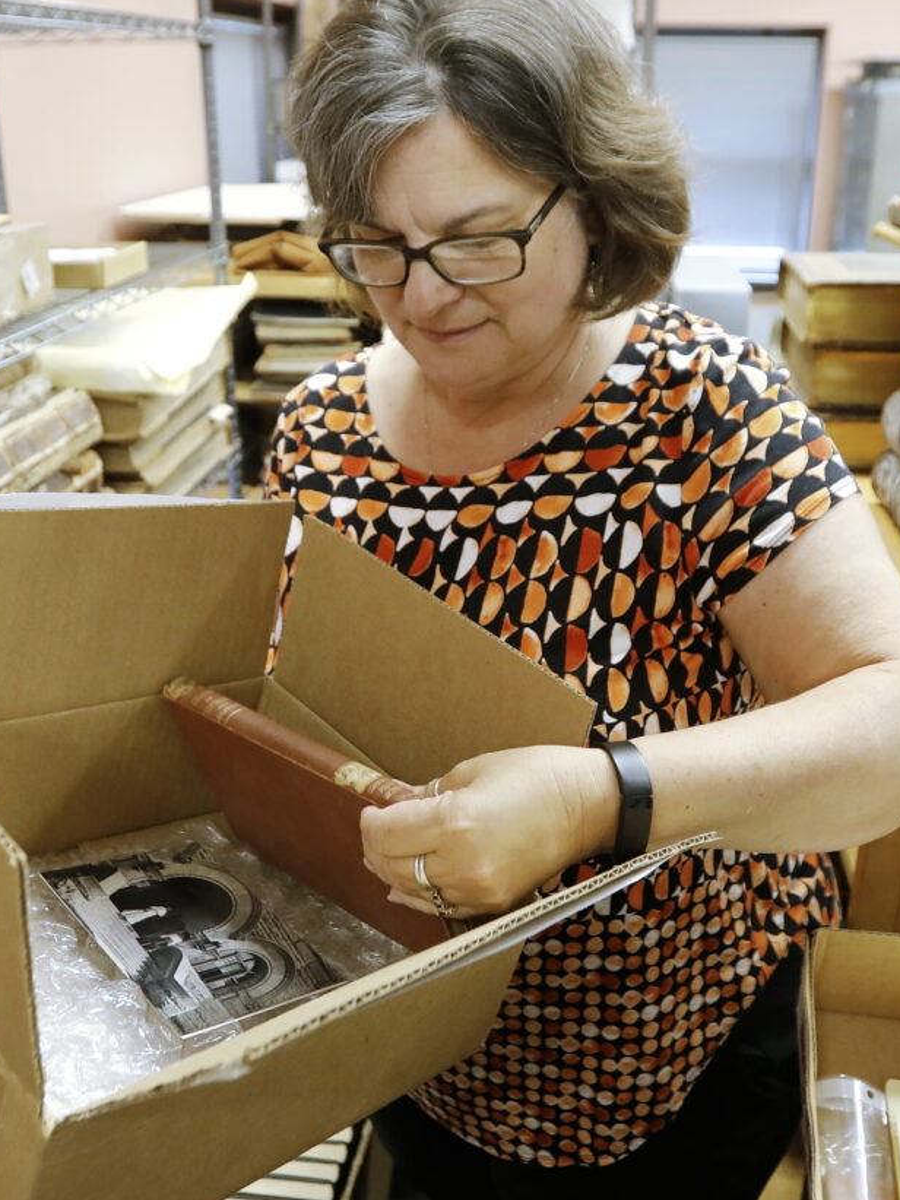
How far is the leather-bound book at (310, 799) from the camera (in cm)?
76.3
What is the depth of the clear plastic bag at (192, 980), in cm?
74.2
